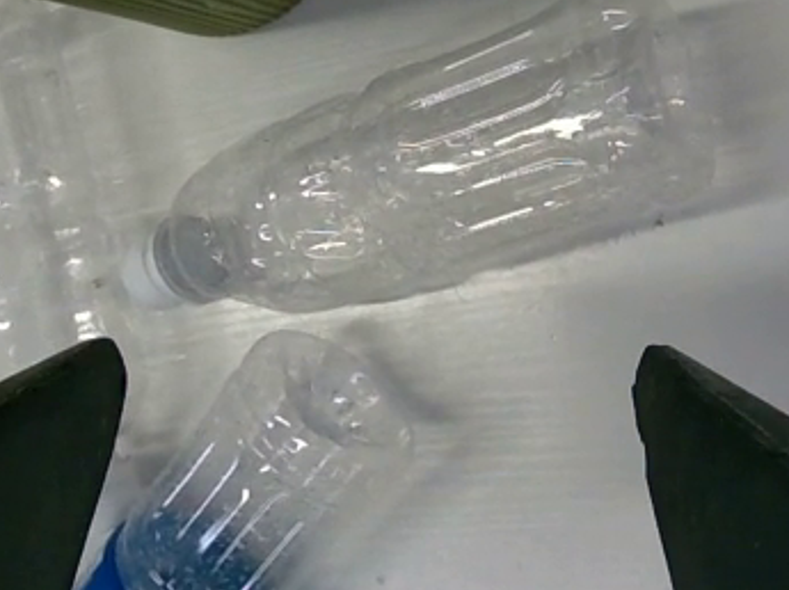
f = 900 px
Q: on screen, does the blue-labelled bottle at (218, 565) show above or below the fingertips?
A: The blue-labelled bottle at (218, 565) appears below the fingertips in the photo.
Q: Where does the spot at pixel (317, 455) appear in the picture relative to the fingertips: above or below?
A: The spot at pixel (317, 455) appears below the fingertips in the picture.
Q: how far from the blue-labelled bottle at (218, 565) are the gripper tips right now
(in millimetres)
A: Looks like 176 mm.
